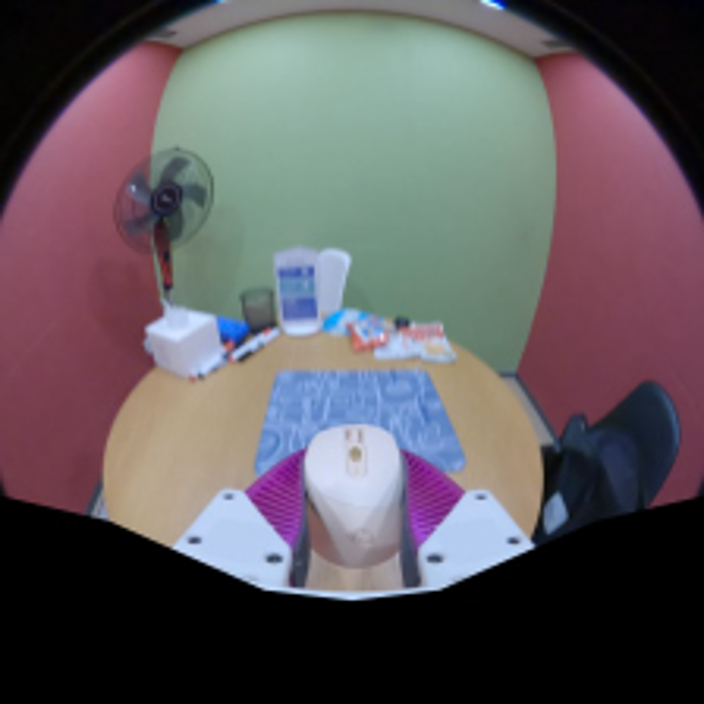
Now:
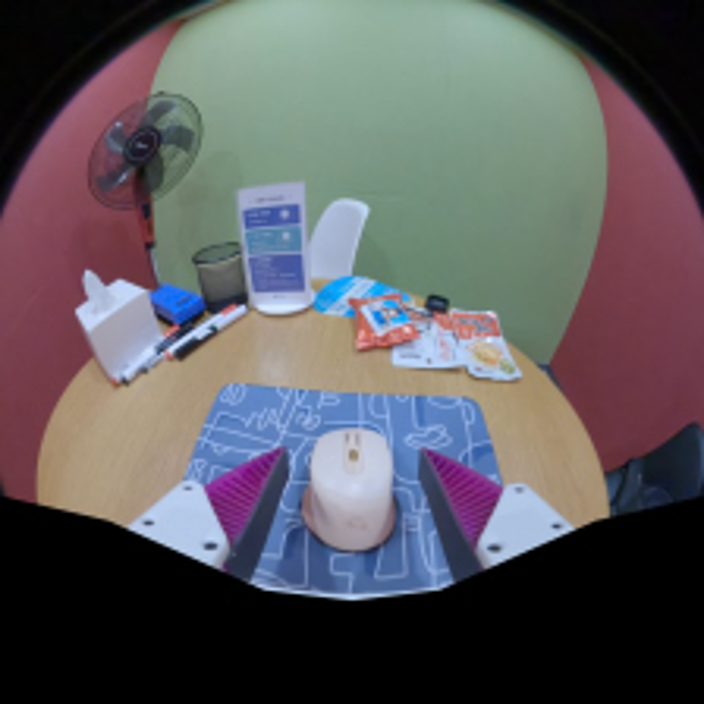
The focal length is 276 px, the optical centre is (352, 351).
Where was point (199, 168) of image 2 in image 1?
[204, 219]
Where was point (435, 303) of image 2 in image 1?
[400, 321]
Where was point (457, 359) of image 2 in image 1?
[414, 352]
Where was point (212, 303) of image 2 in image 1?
[253, 328]
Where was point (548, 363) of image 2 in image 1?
[514, 371]
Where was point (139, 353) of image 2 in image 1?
[210, 358]
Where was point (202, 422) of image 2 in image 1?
[269, 391]
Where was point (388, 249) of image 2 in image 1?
[365, 288]
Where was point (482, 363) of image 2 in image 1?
[430, 353]
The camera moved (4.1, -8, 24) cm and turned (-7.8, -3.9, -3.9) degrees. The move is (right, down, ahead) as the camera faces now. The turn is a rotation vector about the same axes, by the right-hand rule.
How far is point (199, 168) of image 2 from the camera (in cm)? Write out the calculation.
In image 1: (204, 219)
Lens distortion: too large to triangulate
Depth by eye ≈ 88.7 cm
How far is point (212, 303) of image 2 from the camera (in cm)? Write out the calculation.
In image 1: (253, 328)
Lens distortion: too large to triangulate
Depth by eye ≈ 41.5 cm
